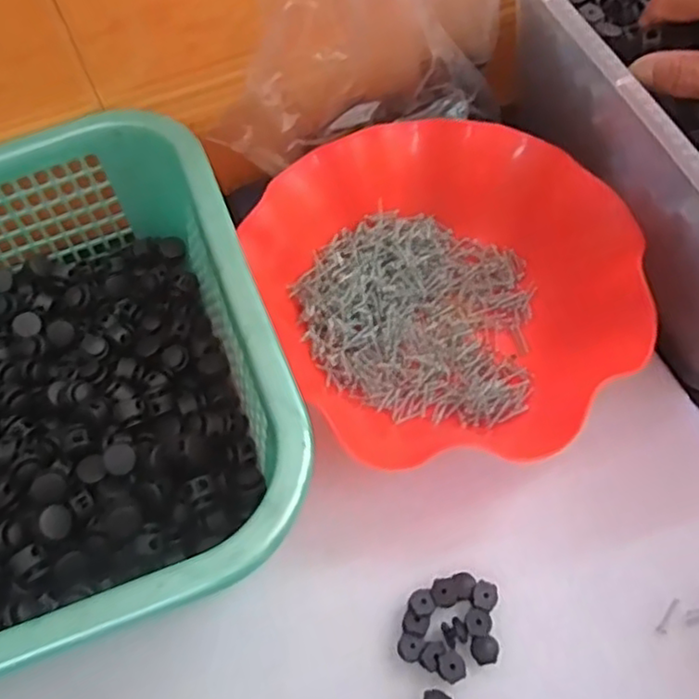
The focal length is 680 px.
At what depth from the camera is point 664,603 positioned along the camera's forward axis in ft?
1.13

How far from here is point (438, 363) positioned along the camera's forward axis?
0.41 meters

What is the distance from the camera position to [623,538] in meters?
0.36

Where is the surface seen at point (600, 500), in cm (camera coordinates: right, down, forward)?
(13.6, 8.2, 37.5)

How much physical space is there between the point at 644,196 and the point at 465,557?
0.711 ft

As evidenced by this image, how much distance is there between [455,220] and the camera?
451mm

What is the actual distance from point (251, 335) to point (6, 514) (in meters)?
0.15

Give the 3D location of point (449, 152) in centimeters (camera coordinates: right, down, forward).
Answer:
(6.3, -12.5, 43.5)

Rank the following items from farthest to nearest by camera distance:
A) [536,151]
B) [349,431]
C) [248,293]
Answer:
[536,151], [349,431], [248,293]

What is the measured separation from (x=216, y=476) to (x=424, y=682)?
0.14 m

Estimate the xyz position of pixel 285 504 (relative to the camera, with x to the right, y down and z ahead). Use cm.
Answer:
(-2.6, 6.4, 27.8)

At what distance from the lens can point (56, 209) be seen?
436mm

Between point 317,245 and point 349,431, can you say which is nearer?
point 349,431

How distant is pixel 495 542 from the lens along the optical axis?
366mm

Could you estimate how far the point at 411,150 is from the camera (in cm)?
43.6

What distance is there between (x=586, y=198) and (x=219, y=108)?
240 mm

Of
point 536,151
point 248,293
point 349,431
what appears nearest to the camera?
point 248,293

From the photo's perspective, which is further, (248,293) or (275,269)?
(275,269)

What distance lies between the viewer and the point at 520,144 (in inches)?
16.59

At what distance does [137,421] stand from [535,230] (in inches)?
10.51

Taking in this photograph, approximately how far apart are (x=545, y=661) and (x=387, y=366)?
0.18 m

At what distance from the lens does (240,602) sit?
365 millimetres

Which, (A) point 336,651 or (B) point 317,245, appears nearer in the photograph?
(A) point 336,651
